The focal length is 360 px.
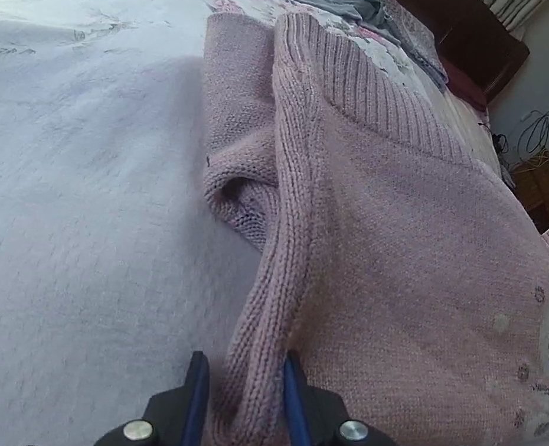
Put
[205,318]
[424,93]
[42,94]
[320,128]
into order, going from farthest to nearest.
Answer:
[424,93] → [42,94] → [320,128] → [205,318]

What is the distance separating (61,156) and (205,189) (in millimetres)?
73

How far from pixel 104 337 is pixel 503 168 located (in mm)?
2328

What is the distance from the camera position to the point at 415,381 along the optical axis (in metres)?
0.146

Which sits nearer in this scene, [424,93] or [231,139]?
[231,139]

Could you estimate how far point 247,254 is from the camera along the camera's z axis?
0.509ft

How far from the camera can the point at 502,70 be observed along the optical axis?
153.5 cm

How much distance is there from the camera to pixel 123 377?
4.09 inches

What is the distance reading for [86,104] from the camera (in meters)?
0.178

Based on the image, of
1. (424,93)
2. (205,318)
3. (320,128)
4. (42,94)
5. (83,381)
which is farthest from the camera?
(424,93)

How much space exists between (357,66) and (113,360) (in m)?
0.215

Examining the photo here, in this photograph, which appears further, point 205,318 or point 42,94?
point 42,94

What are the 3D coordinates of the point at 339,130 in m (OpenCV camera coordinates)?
(0.035, -0.051, 0.192)

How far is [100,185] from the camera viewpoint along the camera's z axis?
0.146m

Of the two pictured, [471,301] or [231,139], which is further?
[471,301]

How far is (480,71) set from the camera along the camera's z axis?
61.56 inches

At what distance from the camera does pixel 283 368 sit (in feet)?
0.348

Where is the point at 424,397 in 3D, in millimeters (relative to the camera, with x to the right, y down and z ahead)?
(71, 77, 143)

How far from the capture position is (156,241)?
0.454 feet

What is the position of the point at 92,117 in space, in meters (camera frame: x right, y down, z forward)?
(-0.095, -0.060, 0.172)

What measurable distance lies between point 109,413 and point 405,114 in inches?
8.99

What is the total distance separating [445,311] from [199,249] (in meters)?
0.131

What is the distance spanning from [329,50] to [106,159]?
0.148 m
